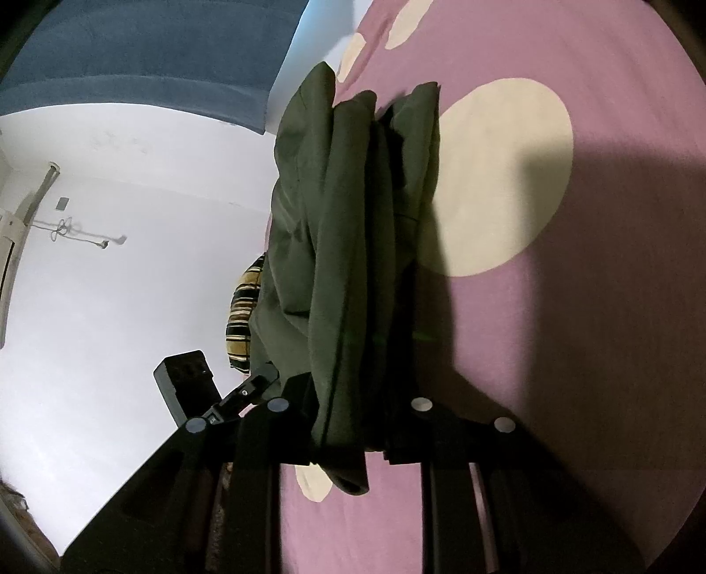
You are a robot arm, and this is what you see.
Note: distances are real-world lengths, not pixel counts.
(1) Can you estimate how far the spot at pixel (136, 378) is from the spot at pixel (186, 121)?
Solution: It's about 42.2 in.
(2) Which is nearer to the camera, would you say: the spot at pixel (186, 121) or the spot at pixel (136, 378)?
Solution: The spot at pixel (186, 121) is the nearer one.
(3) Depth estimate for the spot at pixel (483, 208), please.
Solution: It's roughly 3.8 in from the lens.
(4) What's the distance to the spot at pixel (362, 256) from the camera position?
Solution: Approximately 4.0 in.
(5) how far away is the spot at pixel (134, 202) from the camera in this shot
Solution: I'd say 39.8 in.
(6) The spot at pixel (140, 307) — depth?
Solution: 37.7 in from the camera.
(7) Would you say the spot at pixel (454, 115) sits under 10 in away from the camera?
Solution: yes
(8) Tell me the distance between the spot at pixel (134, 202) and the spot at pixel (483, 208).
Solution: It's about 60.2 in.
